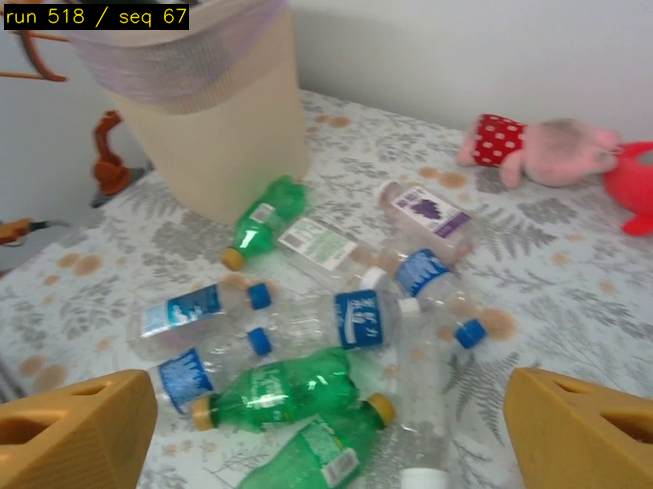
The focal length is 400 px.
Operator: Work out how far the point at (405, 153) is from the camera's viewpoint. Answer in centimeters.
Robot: 67.9
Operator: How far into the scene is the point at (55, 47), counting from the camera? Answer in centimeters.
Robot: 61.8
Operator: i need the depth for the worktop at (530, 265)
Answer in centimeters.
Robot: 49.7
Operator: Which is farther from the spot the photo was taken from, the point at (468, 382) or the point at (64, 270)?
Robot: point at (64, 270)
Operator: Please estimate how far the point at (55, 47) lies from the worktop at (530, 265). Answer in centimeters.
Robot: 76.1
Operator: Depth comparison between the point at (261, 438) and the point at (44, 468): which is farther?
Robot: point at (261, 438)
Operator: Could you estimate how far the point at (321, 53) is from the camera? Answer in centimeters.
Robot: 84.6
